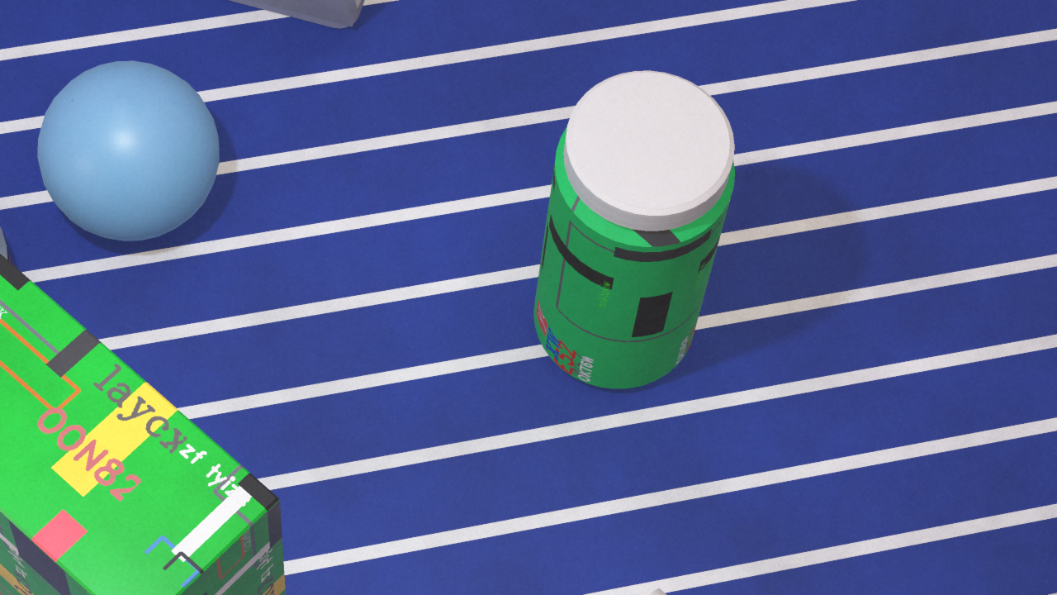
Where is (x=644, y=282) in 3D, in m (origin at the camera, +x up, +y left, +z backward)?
(0.006, -0.043, -0.916)

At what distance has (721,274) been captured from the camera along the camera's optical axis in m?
1.030

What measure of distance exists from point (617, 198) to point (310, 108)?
0.220 m

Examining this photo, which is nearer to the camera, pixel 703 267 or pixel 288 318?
pixel 703 267

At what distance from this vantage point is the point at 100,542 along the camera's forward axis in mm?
726

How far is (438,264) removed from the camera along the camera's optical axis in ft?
3.360

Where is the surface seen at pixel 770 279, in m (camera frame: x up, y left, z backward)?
(0.007, -0.100, -1.031)

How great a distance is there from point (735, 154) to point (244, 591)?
14.55 inches

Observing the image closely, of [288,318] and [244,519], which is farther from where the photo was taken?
[288,318]

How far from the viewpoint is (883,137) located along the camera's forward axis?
1.066 m

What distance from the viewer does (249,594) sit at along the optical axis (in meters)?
0.775

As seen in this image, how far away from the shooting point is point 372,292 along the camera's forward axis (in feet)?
3.333

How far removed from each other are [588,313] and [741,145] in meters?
0.149

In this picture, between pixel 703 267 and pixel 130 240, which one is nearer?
pixel 703 267

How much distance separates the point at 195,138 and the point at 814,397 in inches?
10.54

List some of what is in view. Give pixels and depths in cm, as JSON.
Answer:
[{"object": "jar", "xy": [632, 227], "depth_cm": 88.6}]

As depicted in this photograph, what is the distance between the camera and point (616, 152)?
2.909ft

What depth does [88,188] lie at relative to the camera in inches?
38.11
